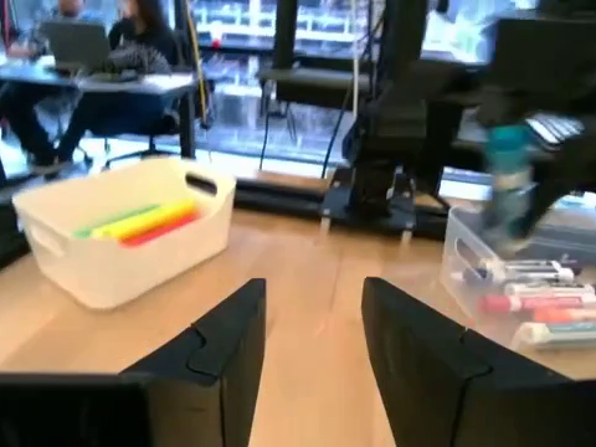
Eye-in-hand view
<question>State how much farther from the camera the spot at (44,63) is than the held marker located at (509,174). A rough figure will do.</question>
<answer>70 inches</answer>
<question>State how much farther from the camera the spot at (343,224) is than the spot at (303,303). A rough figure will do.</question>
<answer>6 inches</answer>
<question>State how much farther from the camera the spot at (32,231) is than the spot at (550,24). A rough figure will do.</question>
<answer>6 inches</answer>
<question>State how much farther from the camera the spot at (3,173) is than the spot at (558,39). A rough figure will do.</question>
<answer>81 inches</answer>
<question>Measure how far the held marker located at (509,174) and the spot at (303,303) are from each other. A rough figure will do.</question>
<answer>9 inches</answer>
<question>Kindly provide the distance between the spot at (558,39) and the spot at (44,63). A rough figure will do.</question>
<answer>97 inches</answer>
